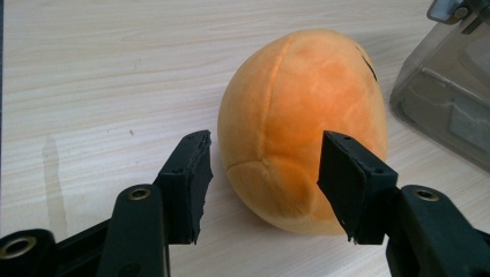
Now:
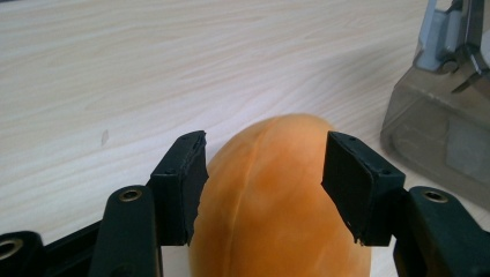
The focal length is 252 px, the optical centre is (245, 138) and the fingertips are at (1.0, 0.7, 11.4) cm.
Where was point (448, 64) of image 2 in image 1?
[460, 9]
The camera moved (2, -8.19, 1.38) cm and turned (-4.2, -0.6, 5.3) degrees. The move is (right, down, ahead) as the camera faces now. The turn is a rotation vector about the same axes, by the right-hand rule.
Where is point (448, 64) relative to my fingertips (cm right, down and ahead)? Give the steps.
Match in image 1: (460, 9)
Lens distortion: small
With the camera's turn undone = (460, 9) rotated by (4.2, 0.6, -5.3) degrees = (460, -37)
Disparity in y = -37 - 64 = -101 px
Pixels from centre = -37 - 138 = -175 px
Depth = (focal length * move down - pixels from centre * move ahead) / disparity = (252 * (-8.19) - (-175) * 1.38) / (-101) = (-2063.88 - (-241.5)) / (-101) = -1822.38 / (-101) = 18.0 cm
Right of the camera ≈ 14.8 cm
Down from the camera ≈ -5.4 cm
From the fingertips = (right, down, depth) - fingertips = (14.8, -5.4, 18.0) - (1.0, 0.7, 11.4) = (13.8, -6.1, 6.6) cm
Between the fingers? no
